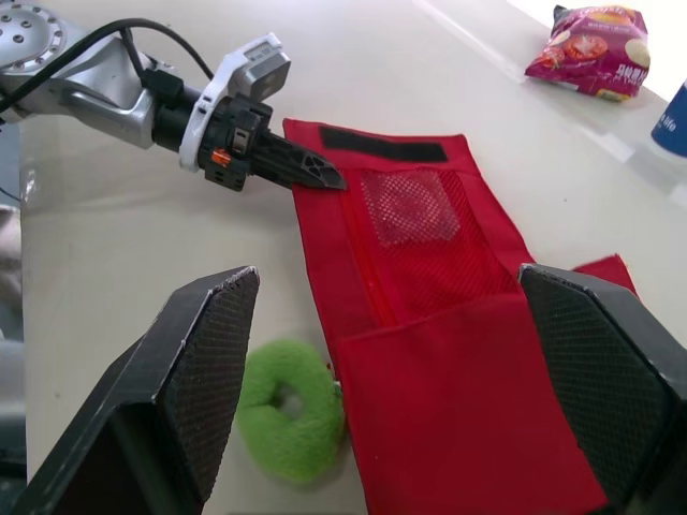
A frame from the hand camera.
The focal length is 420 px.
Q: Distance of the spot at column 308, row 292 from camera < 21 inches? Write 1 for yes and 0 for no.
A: 1
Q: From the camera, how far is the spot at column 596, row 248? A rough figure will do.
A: 14 inches, roughly.
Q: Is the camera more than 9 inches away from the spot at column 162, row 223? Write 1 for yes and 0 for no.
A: 1
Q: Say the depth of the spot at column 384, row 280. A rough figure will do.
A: Estimated at 11 inches.
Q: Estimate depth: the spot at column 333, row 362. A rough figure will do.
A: Around 10 inches.
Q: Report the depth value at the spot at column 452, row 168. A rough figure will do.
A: Looks like 15 inches.
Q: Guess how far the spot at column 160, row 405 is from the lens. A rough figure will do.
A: That's 2 inches.
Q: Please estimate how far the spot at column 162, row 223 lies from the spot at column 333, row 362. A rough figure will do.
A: Estimated: 6 inches.
